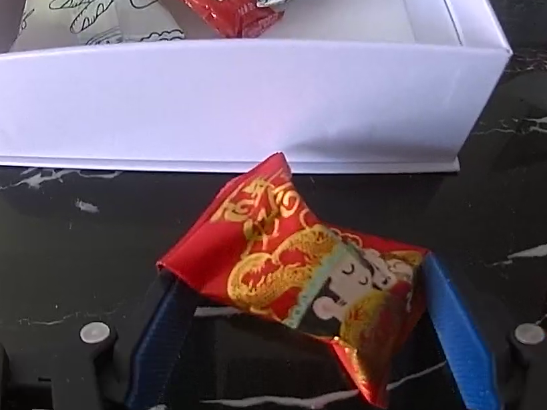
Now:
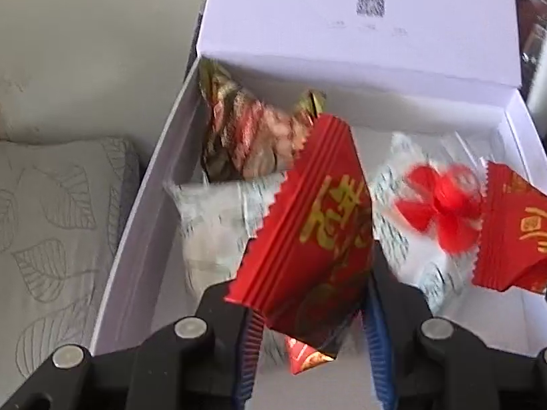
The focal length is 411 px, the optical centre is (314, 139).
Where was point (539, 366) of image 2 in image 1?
on the gripper
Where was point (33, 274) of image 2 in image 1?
out of view
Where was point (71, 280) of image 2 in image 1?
hidden
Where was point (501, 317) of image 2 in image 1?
[381, 20]
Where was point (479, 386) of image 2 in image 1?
on the gripper
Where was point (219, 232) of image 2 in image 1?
out of view
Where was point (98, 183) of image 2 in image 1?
hidden
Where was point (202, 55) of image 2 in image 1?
out of view
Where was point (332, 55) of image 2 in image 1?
out of view
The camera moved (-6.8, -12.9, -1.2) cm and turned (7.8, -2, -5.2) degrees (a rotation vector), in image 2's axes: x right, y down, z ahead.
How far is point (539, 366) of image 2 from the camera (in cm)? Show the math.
In image 1: it moves with the camera, so can't triangulate
Estimated depth: about 6.2 cm
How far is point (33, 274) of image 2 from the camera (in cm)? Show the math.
In image 1: out of view, so can't triangulate
Estimated depth: about 46.2 cm
